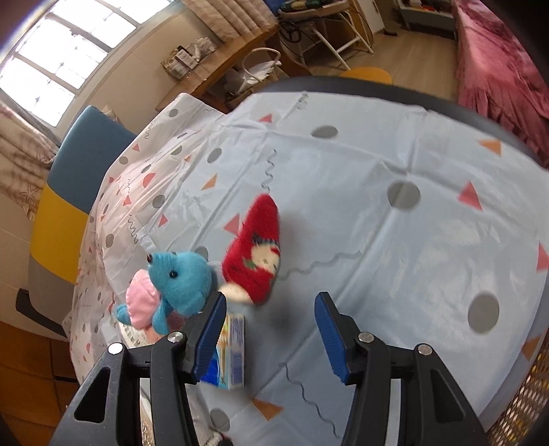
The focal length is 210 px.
If a grasp were aimed at the exact centre of this view, on which side of the gripper would the blue plush toy be, right or left? left
If I add a logo on one half, which half makes it overlap the blue plush toy, left or right? left
